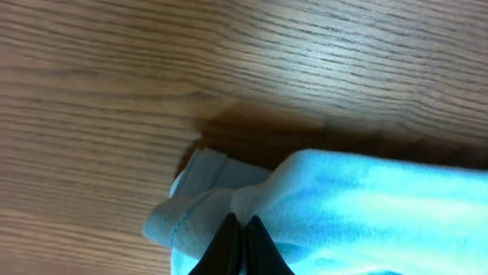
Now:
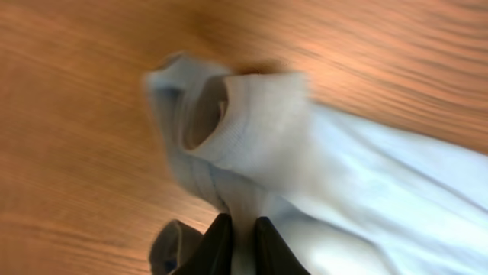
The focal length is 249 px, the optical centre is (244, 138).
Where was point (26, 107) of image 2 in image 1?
out of view
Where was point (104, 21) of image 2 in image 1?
[12, 199]
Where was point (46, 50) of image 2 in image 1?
out of view
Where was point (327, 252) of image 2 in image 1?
out of view
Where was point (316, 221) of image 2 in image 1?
out of view
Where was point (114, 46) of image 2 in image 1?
[27, 216]
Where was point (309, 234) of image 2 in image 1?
out of view
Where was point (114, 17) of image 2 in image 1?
[20, 195]
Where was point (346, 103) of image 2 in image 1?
hidden
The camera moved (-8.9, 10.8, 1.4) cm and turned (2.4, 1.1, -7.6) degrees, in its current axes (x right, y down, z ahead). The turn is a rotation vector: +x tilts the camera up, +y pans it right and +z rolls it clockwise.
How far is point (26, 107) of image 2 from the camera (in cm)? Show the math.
Same point in image 1: out of view, so can't triangulate
Depth by eye ~ 18.5 cm
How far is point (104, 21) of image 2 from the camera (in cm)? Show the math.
Same point in image 1: (12, 199)
Lens distortion: small
With the camera's turn undone = (12, 199) rotated by (-2.4, -1.1, 7.6) degrees = (-6, 179)
Parallax in y = 179 - 21 = 158 px
Pixels from centre = 179 - 138 = 41 px
Depth = (focal length * move down - pixels from centre * move ahead) / parallax = (249 * 10.8 - 41 * 1.4) / 158 = (2689.2 - 57.4) / 158 = 2631.8 / 158 = 16.7 cm
